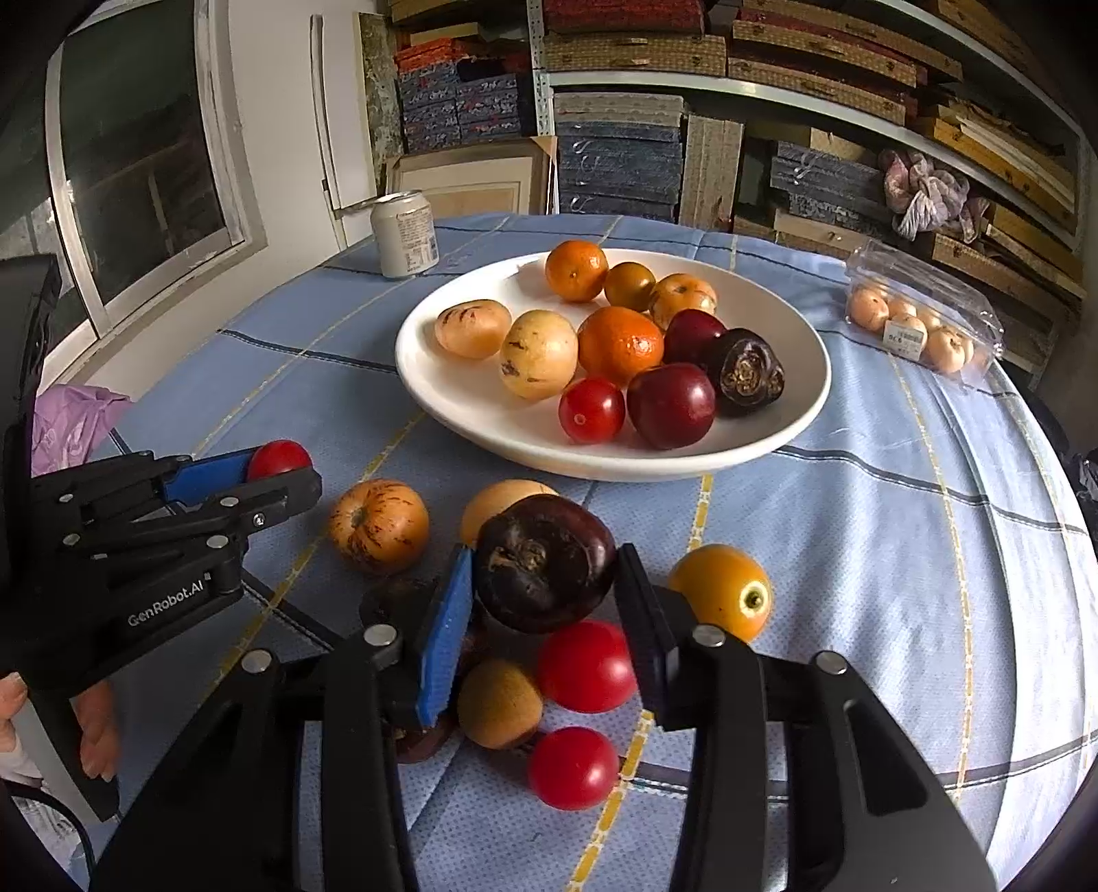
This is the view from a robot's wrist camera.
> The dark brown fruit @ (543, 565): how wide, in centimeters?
Maybe 3.8 centimeters.
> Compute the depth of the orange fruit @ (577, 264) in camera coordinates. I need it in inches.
Looks like 11.1 inches.
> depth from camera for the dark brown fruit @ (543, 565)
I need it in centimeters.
Maybe 11.2 centimeters.
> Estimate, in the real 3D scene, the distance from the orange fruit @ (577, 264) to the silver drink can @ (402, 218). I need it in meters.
They're about 0.206 meters apart.
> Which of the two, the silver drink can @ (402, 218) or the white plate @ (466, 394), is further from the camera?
That's the silver drink can.
